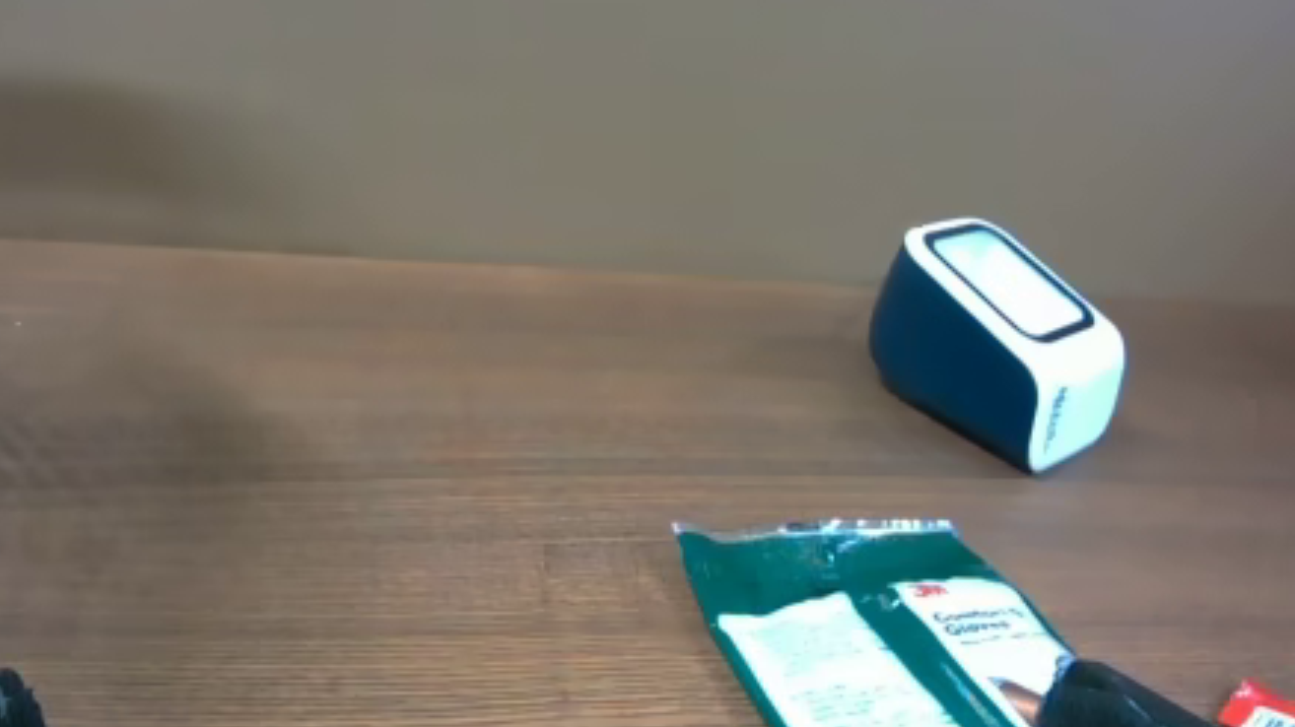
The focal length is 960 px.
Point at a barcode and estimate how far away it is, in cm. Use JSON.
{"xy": [1269, 725], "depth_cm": 33.3}
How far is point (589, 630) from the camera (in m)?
0.347
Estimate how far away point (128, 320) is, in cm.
50.6
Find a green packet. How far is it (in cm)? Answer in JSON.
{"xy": [894, 657], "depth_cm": 32.9}
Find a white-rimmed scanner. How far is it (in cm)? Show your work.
Position in the image: (994, 347)
Endpoints: (888, 277), (1113, 407)
Apparent span = √((1113 − 888)² + (407 − 277)²) = 260 px
Actual span ≈ 13.2 cm
Distance from the camera = focal length × actual span / apparent span = 960 × 13.2 / 260 = 48.7 cm
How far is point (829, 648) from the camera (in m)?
0.334
